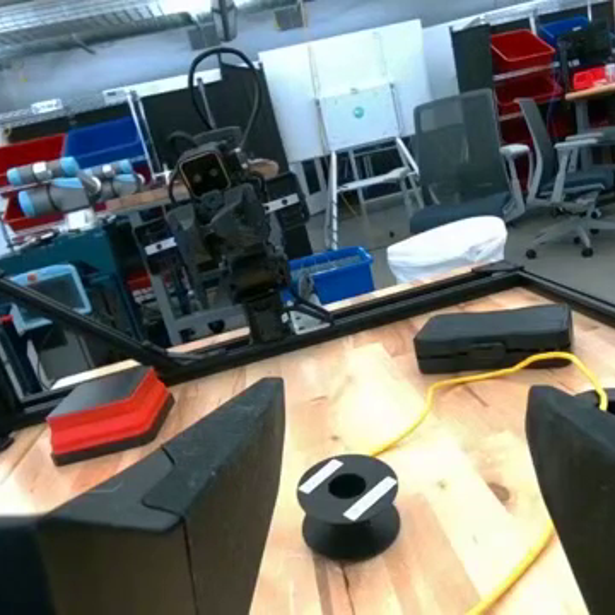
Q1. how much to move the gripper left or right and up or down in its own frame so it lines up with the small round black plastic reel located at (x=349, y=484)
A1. Left: 1.8 cm and down: 18.9 cm

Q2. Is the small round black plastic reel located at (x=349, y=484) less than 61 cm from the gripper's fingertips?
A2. Yes

